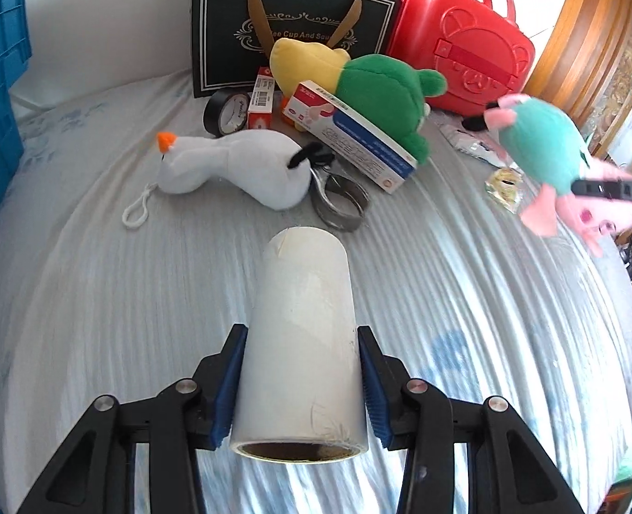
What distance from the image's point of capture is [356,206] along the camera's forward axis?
244 mm

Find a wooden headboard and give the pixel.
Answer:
(594,39)

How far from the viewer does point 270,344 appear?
94 millimetres

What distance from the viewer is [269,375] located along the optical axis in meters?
0.084

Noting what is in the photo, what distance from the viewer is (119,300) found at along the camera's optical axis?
162 mm

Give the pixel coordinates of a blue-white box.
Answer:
(355,132)

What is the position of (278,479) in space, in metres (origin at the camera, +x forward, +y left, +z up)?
(0.128, 0.020, -0.129)

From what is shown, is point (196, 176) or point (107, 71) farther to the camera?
point (107, 71)

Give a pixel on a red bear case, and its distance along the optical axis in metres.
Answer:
(462, 58), 0.321 metres

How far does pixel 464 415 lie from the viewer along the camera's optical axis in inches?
2.67

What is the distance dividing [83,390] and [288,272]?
159 millimetres

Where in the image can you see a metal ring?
[340,201]

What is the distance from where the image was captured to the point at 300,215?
9.15 inches

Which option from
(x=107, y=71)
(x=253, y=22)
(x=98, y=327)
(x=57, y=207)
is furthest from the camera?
(x=107, y=71)

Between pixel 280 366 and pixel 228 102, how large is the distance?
9.77 inches

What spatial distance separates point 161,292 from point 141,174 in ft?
0.422

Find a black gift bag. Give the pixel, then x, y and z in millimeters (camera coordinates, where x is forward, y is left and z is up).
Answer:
(289, 21), at (259, 27, 289)

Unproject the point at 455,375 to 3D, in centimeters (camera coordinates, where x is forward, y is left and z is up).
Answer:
(18.4, -10.7, -8.9)

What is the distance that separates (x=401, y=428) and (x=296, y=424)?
30mm

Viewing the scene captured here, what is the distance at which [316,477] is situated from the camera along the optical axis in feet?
0.435

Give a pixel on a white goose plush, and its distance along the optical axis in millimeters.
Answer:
[233,165], 201 millimeters

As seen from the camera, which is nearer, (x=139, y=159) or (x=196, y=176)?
(x=196, y=176)

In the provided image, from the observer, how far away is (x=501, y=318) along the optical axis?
21.9 centimetres
